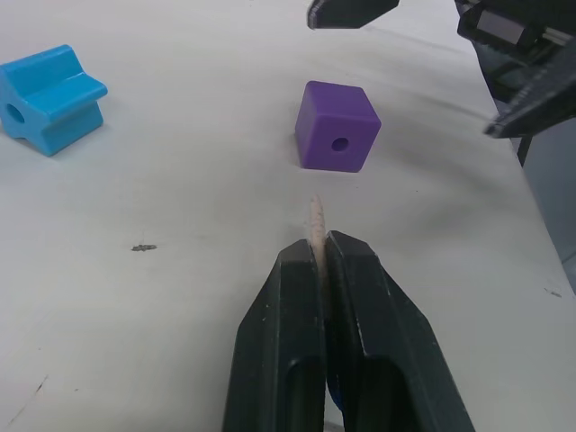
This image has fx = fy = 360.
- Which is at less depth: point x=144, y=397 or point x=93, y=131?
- Point x=144, y=397
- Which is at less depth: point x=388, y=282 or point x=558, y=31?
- Point x=388, y=282
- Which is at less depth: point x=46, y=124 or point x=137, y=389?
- Point x=137, y=389
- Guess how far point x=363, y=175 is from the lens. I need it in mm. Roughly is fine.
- Around 168mm
